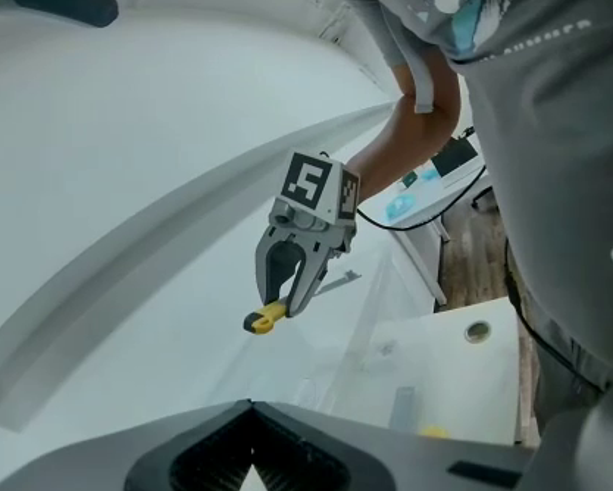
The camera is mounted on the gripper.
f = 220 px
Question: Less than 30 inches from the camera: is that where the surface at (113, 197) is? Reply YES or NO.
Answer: YES

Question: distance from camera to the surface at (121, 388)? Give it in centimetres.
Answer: That's 34.4 centimetres.

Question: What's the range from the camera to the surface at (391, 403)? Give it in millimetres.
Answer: 406 millimetres from the camera.

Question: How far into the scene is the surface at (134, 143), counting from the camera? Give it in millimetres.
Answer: I'd estimate 456 millimetres.

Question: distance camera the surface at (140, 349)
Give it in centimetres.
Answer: I'd estimate 41.8 centimetres.

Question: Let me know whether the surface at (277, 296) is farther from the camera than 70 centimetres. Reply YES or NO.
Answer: NO

